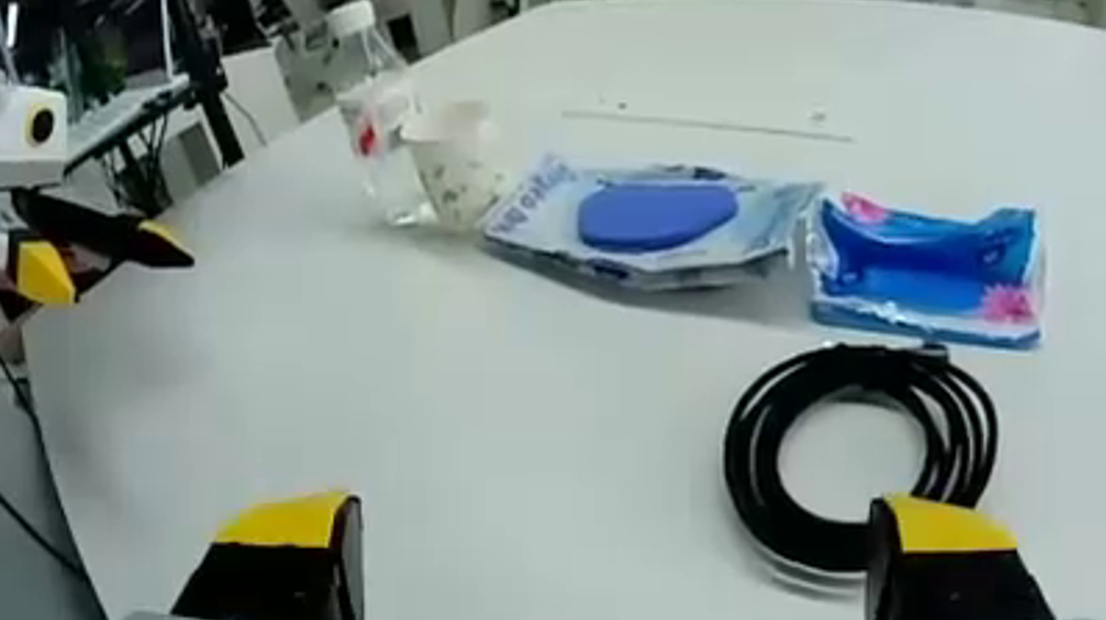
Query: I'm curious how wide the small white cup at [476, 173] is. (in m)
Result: 0.058 m
